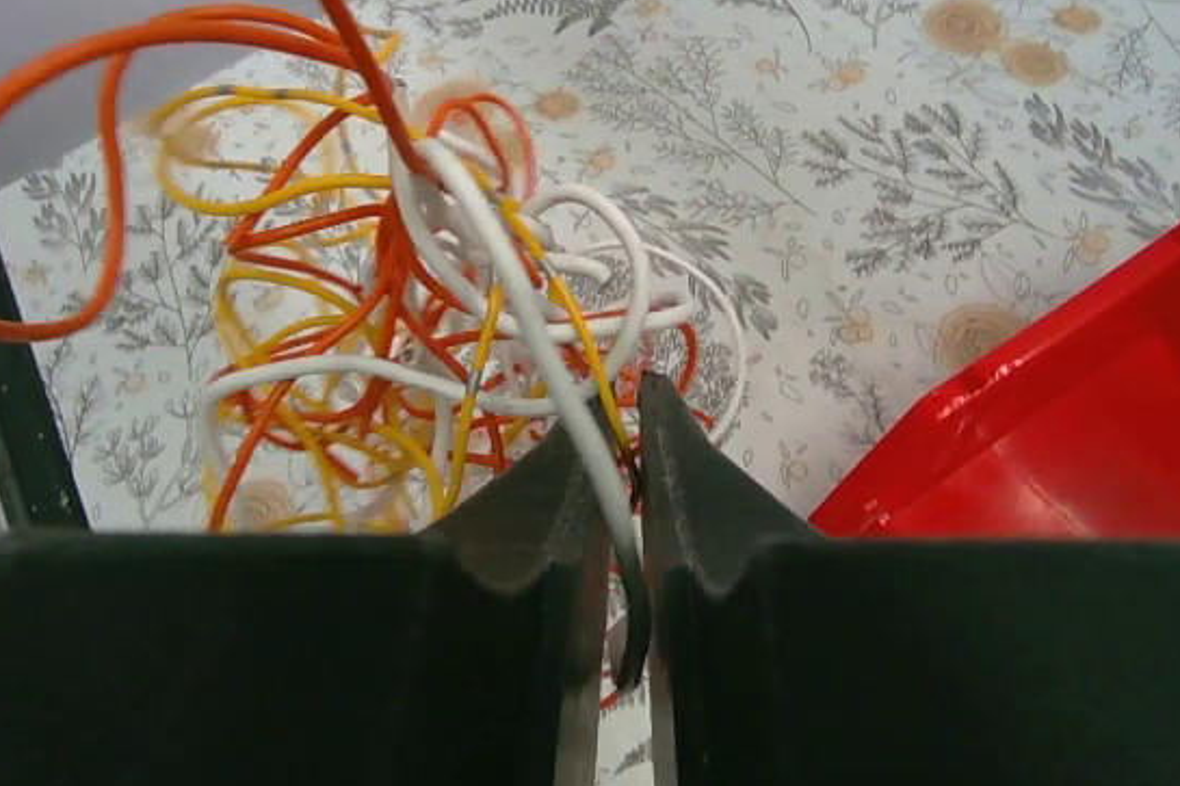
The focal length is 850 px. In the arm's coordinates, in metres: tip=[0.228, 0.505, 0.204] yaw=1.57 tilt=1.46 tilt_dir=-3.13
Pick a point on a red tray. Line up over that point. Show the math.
Red tray: pixel (1157, 412)
Spot straight below the gripper: (691, 621)
Offset right in the image ≈ 0.177 m
Offset up in the image ≈ 0.069 m
Image right, in the arm's axes = (cos(yaw), sin(yaw)) = (cos(1.57), sin(1.57)) = (0.001, 1.000)
Image up, in the arm's axes = (-sin(yaw), cos(yaw)) = (-1.000, 0.001)
Move = offset right * image right + offset up * image up = 0.177 * (0.001, 1.000) + 0.069 * (-1.000, 0.001) = (-0.069, 0.177) m
New position = tip + move = (0.228, 0.505) + (-0.069, 0.177) = (0.159, 0.682) m
Length of the move = sqrt((-0.069)^2 + 0.177^2) = 0.190 m
Lined up before the move (within 0.02 m)? 0.190 >= 0.02, so no
